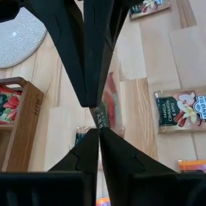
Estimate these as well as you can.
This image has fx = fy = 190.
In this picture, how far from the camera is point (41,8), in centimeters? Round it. ~9 cm.
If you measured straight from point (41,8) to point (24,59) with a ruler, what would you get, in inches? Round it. ~14 in.
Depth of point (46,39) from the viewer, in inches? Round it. ~17 in.
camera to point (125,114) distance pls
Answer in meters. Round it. ~0.29 m.
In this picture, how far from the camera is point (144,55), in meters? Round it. ~0.33 m.
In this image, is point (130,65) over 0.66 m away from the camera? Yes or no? No.
